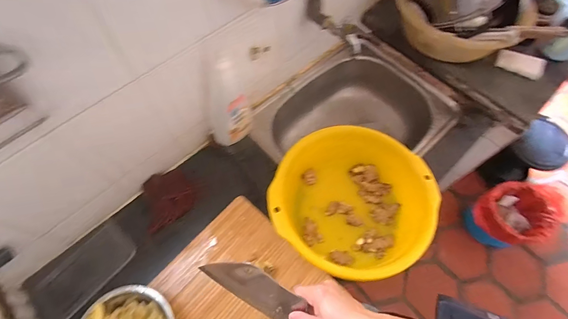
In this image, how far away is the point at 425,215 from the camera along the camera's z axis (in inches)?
22.25

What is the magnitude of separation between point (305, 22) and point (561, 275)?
4.920ft

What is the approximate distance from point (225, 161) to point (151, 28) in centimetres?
32.5

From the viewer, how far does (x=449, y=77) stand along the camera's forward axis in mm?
797

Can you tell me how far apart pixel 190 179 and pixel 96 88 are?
0.940 feet

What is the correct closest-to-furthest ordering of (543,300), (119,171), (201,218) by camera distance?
(119,171) < (201,218) < (543,300)

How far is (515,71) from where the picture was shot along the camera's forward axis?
0.791m

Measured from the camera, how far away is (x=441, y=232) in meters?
1.435

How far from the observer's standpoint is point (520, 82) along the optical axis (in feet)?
2.600

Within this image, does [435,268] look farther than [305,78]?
Yes

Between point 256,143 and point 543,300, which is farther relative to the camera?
point 543,300

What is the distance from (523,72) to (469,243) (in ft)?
2.969

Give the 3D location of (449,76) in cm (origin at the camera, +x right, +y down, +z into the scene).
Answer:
(43.0, -21.7, 79.5)

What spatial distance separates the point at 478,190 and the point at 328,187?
1.089 metres

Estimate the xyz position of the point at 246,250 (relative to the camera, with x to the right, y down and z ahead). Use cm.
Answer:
(-7.8, 18.6, 62.0)

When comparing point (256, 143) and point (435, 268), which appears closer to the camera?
point (256, 143)

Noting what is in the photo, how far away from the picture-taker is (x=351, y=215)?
63.9cm

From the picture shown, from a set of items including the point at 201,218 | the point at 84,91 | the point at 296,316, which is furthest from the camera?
the point at 201,218

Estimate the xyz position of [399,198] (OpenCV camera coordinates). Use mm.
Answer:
(243, 81, 642)

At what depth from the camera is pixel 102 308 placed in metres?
0.523

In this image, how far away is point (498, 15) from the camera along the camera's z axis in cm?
72.5

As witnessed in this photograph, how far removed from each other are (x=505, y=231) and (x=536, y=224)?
0.184 meters

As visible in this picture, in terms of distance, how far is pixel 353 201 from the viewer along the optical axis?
0.686 m
